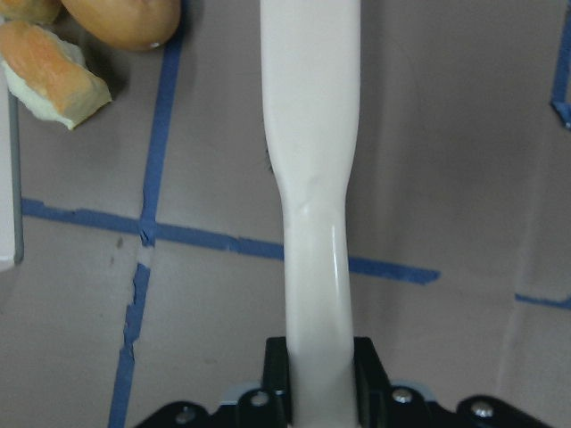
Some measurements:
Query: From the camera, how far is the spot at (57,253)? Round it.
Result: 0.24 metres
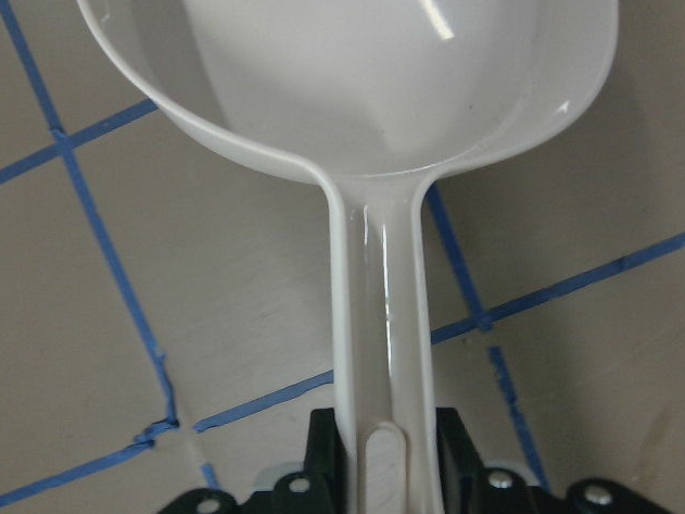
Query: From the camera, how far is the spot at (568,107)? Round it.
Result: 0.20 metres
